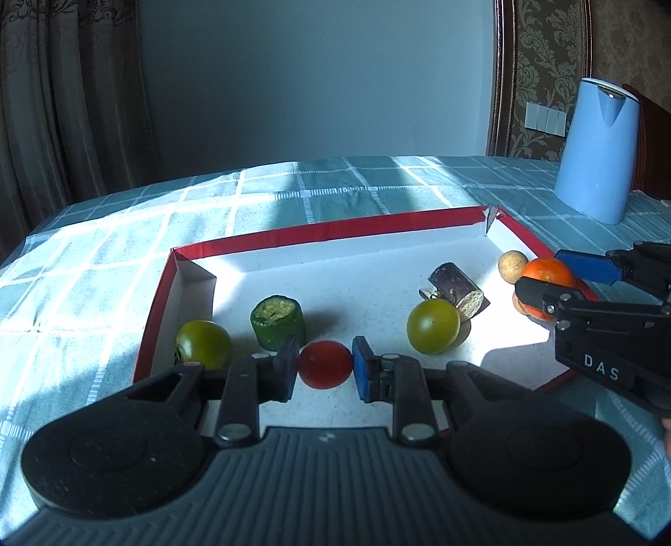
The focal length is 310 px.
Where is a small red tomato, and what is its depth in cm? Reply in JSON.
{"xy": [324, 364], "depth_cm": 13.3}
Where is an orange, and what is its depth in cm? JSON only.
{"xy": [550, 273], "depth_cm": 17.1}
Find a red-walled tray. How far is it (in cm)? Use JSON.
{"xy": [318, 229], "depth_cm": 27.0}
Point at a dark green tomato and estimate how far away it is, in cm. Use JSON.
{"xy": [203, 345], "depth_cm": 17.0}
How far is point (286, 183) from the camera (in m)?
0.444
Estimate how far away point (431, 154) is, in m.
1.017
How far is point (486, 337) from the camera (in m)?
0.203
